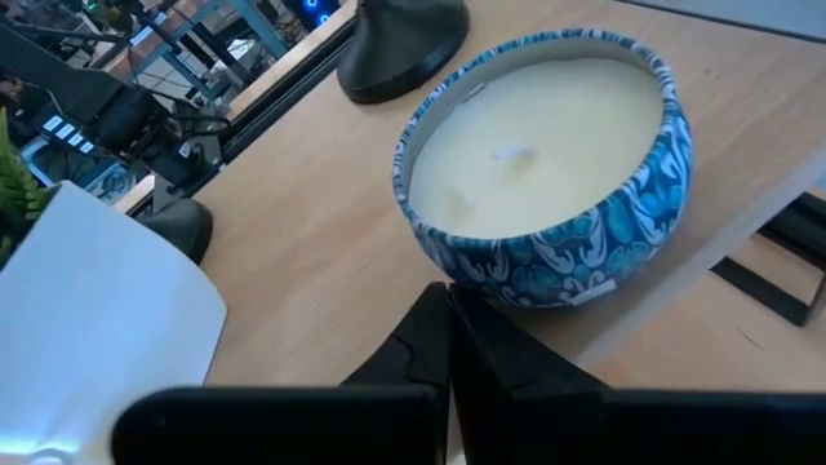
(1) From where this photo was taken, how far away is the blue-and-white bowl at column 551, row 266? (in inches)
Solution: 3.0 in
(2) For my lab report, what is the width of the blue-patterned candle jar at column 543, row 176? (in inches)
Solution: 2.2 in
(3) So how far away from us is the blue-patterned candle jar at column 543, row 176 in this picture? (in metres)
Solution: 0.091 m
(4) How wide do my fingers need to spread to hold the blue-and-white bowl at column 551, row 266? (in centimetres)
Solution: 5.5 cm
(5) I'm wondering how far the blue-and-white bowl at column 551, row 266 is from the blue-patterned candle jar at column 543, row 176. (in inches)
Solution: 0.9 in
